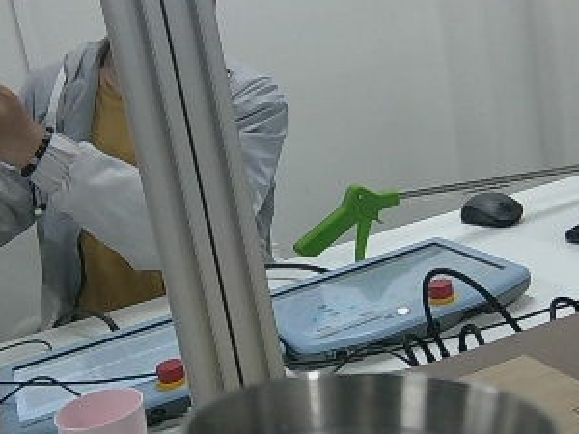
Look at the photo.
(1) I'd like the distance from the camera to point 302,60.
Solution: The z-distance from the camera to point 302,60 is 2.67 metres.
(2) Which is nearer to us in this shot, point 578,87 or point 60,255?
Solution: Between point 578,87 and point 60,255, the lens is nearest to point 60,255.
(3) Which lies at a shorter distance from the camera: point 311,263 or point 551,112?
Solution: For point 311,263 versus point 551,112, closer to the camera is point 311,263.
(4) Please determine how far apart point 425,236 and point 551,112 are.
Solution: Measured in 3D, the distance from point 425,236 to point 551,112 is 1.37 metres.
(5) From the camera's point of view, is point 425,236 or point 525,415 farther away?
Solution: Between point 425,236 and point 525,415, the one that lies farther from the camera is point 425,236.
